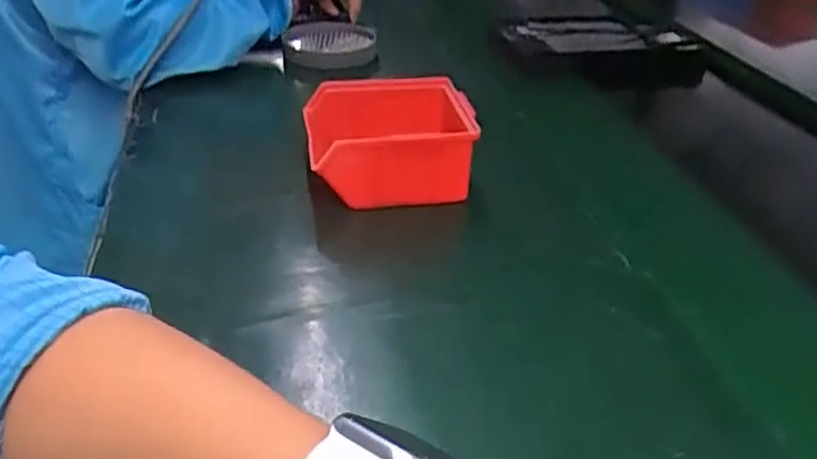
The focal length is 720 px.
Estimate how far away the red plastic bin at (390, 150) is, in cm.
61.2
